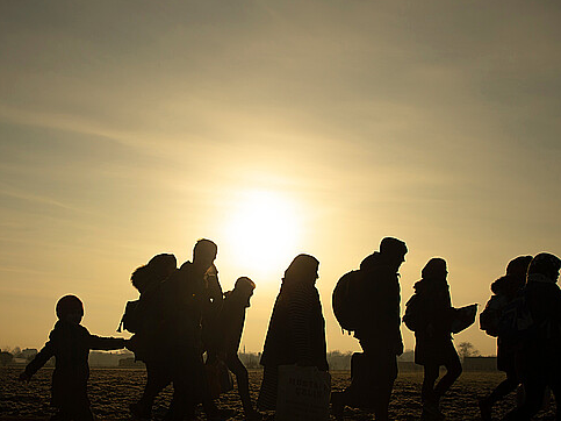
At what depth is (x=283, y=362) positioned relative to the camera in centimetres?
915

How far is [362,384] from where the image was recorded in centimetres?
1071

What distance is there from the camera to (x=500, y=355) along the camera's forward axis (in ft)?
38.3

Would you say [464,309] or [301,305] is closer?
[301,305]

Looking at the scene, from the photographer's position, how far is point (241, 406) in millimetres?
14836

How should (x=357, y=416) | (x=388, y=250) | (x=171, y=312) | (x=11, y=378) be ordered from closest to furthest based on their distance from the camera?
(x=171, y=312) → (x=388, y=250) → (x=357, y=416) → (x=11, y=378)

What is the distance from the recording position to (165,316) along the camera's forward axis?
9.11m

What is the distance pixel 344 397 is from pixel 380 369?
72cm

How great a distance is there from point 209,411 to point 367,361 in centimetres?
240

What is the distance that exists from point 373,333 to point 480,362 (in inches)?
2698

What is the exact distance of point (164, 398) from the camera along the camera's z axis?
16076 millimetres

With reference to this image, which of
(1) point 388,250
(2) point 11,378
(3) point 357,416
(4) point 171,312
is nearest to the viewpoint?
(4) point 171,312

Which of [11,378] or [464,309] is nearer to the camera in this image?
[464,309]

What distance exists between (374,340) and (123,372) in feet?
66.6

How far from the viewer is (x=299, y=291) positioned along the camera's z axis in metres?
9.38

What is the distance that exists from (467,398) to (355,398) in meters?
8.00

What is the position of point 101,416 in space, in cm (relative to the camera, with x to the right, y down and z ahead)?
(-315, 364, 1328)

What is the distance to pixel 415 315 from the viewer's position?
12033 millimetres

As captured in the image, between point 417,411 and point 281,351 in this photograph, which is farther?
point 417,411

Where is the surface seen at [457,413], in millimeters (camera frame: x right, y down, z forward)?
(3405, 3913, 14577)

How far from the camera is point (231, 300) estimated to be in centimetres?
1214

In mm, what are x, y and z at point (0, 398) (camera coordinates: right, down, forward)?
(-5674, 3807, 15270)

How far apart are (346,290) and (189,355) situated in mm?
2953
